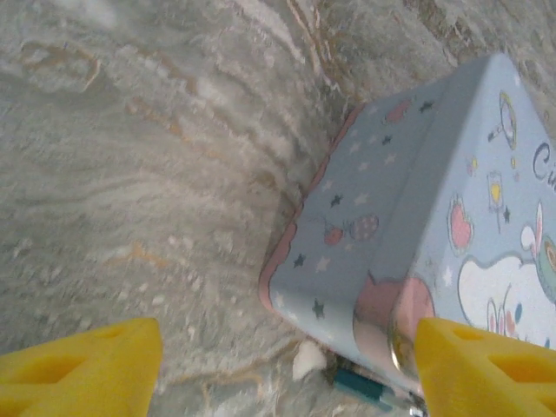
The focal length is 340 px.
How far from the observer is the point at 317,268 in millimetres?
126

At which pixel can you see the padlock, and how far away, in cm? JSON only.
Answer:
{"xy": [365, 387], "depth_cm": 16.5}

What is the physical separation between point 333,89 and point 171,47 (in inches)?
3.41

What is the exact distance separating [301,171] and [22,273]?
0.384 feet

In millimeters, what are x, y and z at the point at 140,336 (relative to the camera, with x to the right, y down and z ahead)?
(-34, 31, 82)

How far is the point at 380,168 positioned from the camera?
13.5cm

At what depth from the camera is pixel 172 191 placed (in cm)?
13.2

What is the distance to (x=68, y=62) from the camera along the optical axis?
4.45 inches

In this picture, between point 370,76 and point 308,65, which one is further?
point 370,76

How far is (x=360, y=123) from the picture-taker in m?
0.171

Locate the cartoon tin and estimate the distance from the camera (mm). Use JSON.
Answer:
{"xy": [408, 217], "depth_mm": 108}

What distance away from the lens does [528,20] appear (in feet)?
1.118

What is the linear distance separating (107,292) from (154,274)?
0.017 m

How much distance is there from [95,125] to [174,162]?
0.030 m

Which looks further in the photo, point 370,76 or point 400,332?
point 370,76

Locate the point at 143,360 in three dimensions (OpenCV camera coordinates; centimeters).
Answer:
(-3.4, 3.8, 8.4)

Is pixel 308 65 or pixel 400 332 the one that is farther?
pixel 308 65

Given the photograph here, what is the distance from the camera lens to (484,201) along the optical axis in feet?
0.393

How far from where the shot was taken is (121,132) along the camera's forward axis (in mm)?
122
